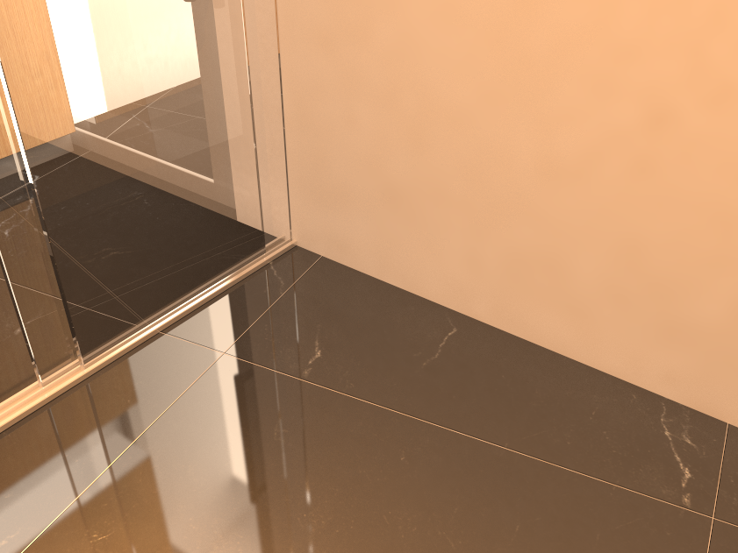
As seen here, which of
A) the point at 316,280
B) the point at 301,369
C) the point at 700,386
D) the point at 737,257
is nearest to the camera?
the point at 737,257

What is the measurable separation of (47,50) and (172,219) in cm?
61

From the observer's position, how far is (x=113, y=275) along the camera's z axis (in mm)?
2118

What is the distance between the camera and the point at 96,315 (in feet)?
6.94

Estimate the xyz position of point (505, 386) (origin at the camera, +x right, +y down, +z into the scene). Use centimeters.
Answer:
(37, 30, 212)

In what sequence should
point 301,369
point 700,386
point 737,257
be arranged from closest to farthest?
1. point 737,257
2. point 700,386
3. point 301,369

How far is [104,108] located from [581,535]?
59.3 inches

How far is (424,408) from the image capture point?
2.05m

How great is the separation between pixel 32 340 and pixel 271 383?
63cm

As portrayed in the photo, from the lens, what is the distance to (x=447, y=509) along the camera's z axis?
1767 millimetres

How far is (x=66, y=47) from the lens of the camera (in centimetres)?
178

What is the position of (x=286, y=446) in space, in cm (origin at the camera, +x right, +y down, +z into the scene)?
(-21, 42, 193)

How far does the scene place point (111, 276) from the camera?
2.11 m

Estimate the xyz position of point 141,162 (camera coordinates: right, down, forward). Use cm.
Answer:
(-60, -30, 207)

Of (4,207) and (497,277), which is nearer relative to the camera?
(4,207)

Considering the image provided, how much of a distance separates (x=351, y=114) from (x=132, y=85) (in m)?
0.64

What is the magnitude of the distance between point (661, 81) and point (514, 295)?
29.3 inches

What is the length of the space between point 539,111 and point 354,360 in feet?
2.76

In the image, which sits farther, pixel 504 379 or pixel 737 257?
pixel 504 379

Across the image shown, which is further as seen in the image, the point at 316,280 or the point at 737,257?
the point at 316,280

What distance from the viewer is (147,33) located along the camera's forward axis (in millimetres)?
1951

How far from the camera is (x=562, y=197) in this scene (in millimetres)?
2002

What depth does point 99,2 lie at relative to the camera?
181 cm
